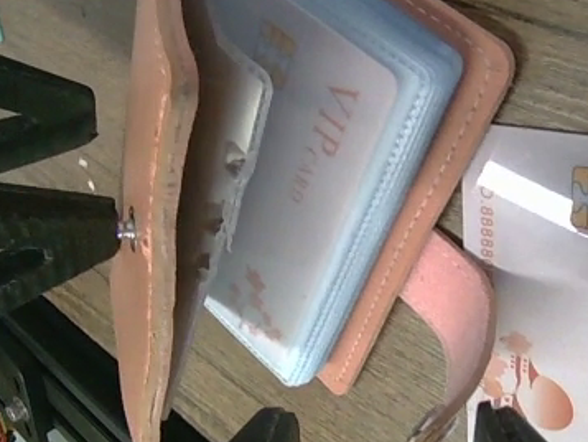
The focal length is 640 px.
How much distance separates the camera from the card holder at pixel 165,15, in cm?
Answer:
approximately 9.8cm
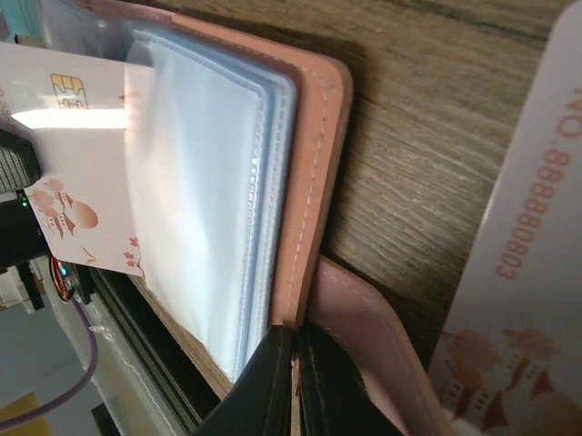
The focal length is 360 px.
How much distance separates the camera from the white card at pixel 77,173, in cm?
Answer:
approximately 11.6cm
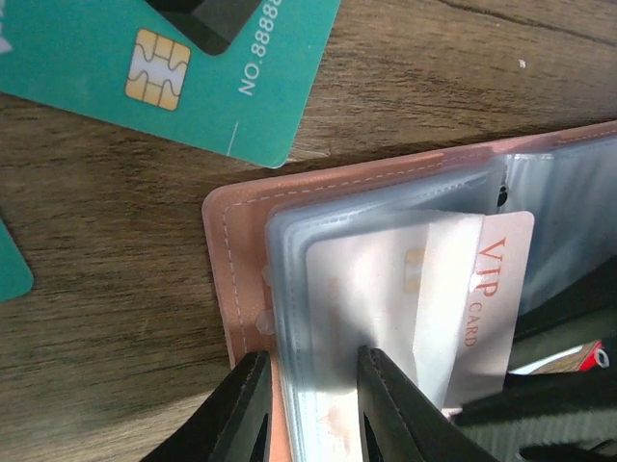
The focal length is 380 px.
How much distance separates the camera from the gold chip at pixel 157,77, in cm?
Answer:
approximately 6.3cm
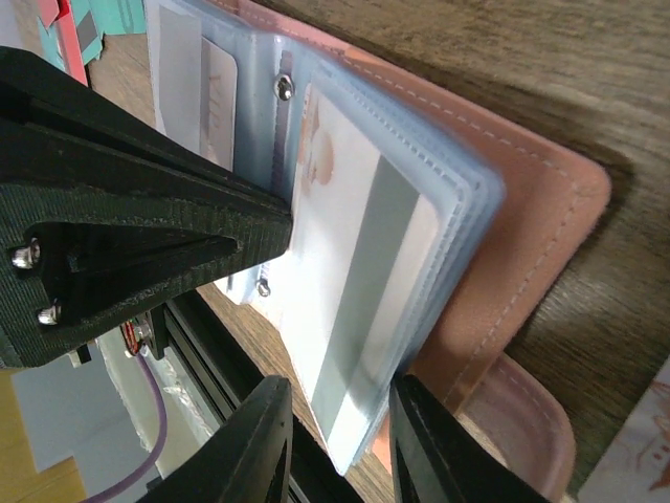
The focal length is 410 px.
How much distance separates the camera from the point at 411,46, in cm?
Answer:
approximately 7.7cm
